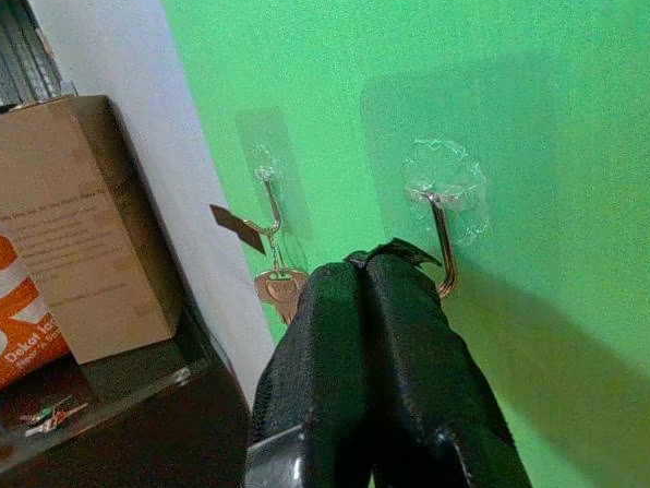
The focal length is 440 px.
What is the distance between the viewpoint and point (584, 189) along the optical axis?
73mm

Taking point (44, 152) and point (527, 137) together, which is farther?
point (44, 152)

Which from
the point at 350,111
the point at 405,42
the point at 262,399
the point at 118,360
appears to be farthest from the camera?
the point at 118,360

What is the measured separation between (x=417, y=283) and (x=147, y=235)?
0.71 metres

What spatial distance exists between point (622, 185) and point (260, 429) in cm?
6.5

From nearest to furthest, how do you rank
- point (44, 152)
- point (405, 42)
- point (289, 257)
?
1. point (405, 42)
2. point (289, 257)
3. point (44, 152)

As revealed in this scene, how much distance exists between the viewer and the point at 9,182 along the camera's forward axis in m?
0.62

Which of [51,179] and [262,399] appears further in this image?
[51,179]

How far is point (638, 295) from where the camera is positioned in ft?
0.24

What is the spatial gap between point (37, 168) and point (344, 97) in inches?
25.42

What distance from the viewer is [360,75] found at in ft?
0.37

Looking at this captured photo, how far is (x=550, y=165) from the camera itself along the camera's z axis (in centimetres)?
7.7

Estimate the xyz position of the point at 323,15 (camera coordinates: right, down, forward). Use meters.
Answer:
(-0.001, -0.061, 0.116)

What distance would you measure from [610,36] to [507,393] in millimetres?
82

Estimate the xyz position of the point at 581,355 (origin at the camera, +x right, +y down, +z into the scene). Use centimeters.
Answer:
(5.0, 2.2, 8.7)

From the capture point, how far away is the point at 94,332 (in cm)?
70.5

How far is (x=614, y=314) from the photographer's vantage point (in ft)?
0.25

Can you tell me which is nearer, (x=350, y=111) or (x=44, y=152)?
(x=350, y=111)

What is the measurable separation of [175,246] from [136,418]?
249mm

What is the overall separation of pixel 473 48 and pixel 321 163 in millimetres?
76

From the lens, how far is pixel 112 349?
71.7 cm

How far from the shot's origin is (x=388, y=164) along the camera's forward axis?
4.58 inches

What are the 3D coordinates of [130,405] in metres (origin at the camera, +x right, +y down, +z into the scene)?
(-0.267, 0.221, 0.606)
